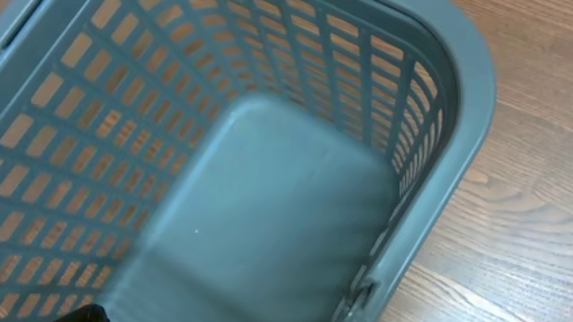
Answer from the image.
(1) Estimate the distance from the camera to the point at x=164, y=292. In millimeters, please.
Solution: Estimated at 507 millimeters.
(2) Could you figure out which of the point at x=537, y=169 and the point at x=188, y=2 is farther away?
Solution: The point at x=537, y=169 lies farther out.
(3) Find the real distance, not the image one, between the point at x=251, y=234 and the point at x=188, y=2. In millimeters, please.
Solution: It comes to 252 millimeters.
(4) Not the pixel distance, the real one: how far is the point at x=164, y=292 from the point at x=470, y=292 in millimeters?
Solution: Roughly 338 millimeters in a straight line.
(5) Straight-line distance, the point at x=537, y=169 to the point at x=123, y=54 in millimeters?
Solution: Around 430 millimeters.
